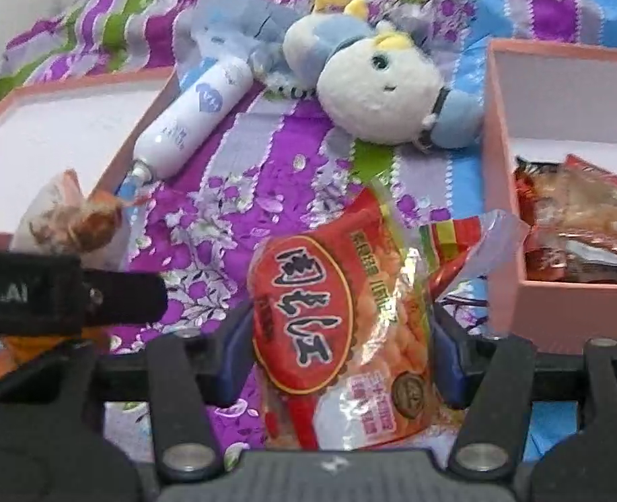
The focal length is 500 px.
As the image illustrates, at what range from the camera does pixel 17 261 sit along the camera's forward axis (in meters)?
0.102

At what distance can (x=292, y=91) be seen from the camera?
0.635m

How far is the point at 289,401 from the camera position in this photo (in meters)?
0.121

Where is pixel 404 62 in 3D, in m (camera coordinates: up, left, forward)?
(0.188, -0.096, 0.468)

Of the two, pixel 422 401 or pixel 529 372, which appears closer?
pixel 529 372

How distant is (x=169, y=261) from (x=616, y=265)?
14.41 inches

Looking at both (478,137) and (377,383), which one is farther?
(478,137)

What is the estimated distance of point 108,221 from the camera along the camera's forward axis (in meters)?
0.151

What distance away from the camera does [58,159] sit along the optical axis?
1.915 feet

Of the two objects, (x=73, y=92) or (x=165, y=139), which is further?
(x=73, y=92)

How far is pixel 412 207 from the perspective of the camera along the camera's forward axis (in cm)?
47.0

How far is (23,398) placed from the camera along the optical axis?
7.5 centimetres

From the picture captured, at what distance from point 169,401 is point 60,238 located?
9.8 centimetres

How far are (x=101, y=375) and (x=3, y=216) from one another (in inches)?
21.15

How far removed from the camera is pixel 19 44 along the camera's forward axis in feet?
2.720

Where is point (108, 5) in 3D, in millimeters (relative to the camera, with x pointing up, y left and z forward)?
(476, 408, 851)

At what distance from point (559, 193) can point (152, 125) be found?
416 millimetres

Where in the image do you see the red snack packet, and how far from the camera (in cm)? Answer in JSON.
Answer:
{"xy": [343, 337], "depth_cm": 12.4}
